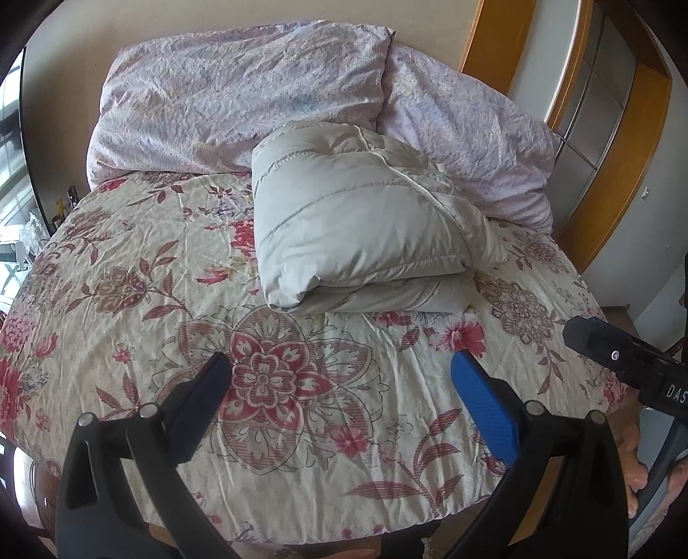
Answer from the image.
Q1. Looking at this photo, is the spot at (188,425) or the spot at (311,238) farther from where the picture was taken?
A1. spot at (311,238)

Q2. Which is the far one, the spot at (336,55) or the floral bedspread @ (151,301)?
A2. spot at (336,55)

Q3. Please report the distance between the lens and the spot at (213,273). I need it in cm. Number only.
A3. 27.2

